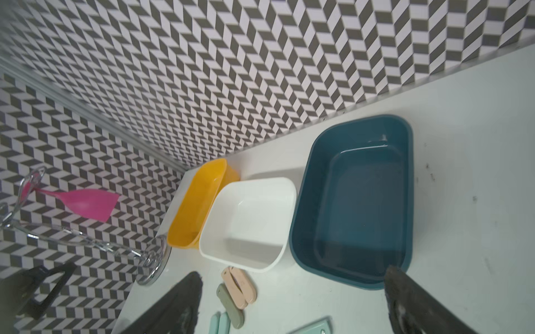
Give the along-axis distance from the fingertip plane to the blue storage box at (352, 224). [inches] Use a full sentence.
The approach-axis offset between the TCP and the blue storage box at (352, 224) is 6.8 inches.
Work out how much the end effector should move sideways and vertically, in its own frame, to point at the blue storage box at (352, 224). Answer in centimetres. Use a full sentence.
The alignment correction needed for the blue storage box at (352, 224) in the tool frame is 12.0 centimetres right and 11.9 centimetres down.
